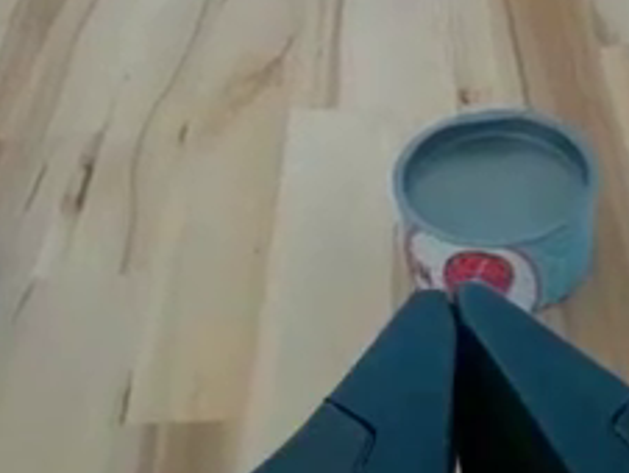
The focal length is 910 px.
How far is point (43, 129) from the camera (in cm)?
39.1
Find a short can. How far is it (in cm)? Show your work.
Position in the image: (494, 207)
Edge pixels: (396, 201), (593, 216)
Size in pixels = √((593 − 396)² + (216 − 201)²) = 198 px
Actual size ≈ 6.0 cm
Depth = focal length × actual size ÷ size in pixels = 910 × 6.0 ÷ 198 = 27.6 cm
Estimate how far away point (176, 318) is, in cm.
30.2
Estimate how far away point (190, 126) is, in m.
0.380
